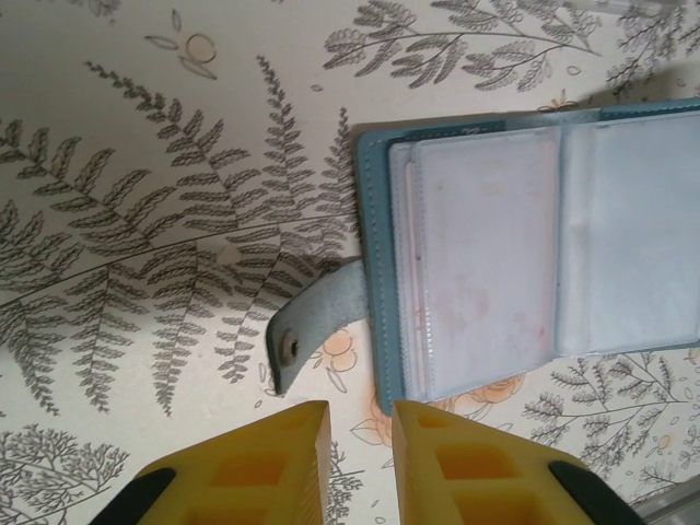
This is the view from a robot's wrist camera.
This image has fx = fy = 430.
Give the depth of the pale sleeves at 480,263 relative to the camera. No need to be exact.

Its depth is about 0.15 metres.

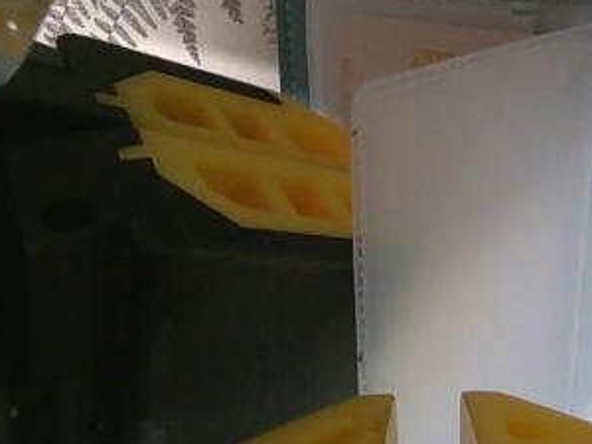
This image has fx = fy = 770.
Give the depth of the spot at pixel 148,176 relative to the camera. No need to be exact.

Its depth is about 0.10 metres.

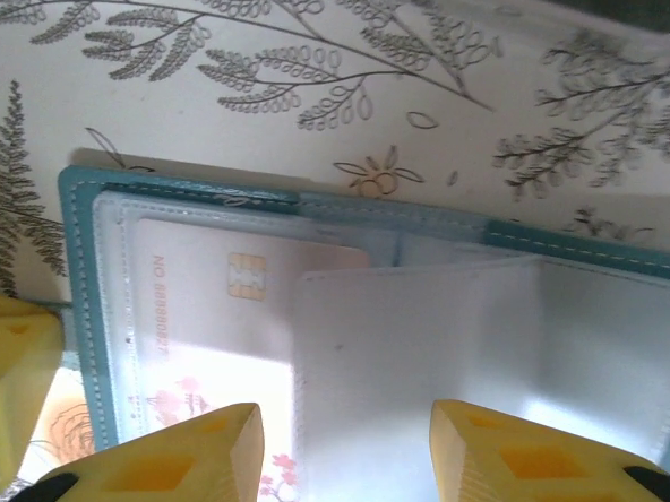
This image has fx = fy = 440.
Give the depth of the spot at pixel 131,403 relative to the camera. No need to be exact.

Its depth is about 0.13 metres.

